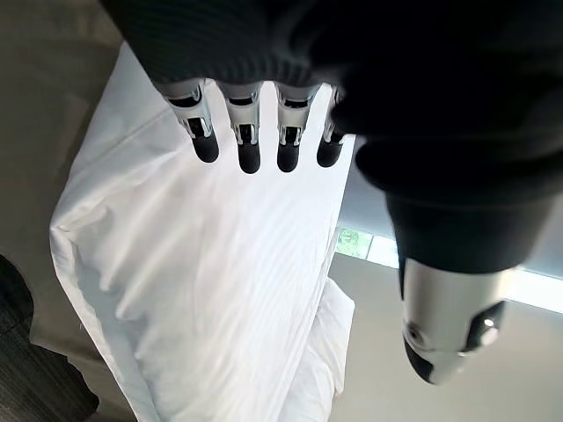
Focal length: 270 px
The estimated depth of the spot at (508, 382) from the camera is 1573 millimetres.
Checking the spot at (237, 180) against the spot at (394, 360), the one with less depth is the spot at (237, 180).
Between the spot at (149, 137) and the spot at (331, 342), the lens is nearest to the spot at (149, 137).
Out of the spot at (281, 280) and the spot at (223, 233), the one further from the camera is the spot at (281, 280).
